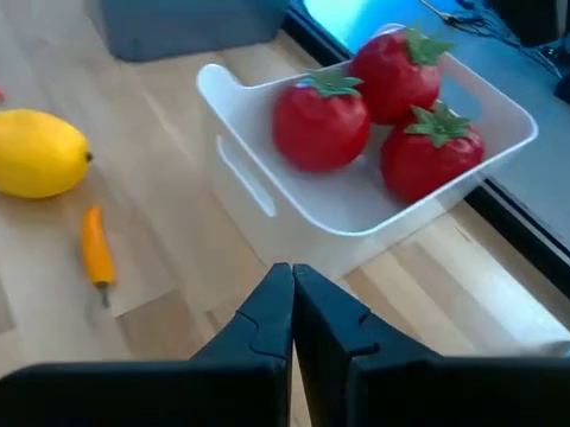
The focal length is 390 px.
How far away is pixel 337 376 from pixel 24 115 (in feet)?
0.776

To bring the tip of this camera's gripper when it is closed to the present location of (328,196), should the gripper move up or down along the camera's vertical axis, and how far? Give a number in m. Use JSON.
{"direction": "up", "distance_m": 0.032}

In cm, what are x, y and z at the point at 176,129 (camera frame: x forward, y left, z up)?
(30.0, 8.6, 6.6)

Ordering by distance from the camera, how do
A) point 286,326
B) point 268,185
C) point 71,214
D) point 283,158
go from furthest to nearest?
point 283,158 > point 71,214 > point 268,185 > point 286,326

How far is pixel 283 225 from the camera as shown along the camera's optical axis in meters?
0.194

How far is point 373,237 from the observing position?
0.625 feet

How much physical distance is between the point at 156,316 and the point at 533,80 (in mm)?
2890

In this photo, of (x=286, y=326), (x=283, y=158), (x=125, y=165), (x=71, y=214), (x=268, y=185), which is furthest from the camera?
(x=283, y=158)

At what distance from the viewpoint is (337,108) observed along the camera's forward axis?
0.249 metres

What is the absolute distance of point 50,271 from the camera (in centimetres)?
21.1

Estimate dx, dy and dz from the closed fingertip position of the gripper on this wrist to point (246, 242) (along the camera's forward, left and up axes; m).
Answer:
(0.143, 0.029, 0.000)

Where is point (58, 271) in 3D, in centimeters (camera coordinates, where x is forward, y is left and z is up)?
(21.2, 13.0, -3.3)

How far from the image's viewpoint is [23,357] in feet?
0.600

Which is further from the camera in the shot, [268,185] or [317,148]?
[317,148]

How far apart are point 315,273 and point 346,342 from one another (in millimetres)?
35

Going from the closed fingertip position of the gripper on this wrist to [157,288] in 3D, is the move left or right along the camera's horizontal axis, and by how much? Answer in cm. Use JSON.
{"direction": "left", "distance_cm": 7.8}

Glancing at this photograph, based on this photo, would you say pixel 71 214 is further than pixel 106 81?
No

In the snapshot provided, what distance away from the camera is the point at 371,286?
255 millimetres

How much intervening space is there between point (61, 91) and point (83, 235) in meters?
0.146

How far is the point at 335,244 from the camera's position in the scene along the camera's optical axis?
0.582 ft

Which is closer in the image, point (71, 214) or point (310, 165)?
point (71, 214)

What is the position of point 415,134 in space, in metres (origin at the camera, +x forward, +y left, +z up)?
(0.261, -0.086, 0.052)

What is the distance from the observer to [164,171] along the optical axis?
272mm

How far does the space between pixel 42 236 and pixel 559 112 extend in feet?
9.011

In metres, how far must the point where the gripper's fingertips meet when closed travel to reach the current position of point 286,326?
0.041

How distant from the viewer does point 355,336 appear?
66mm

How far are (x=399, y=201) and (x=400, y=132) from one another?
0.054 metres
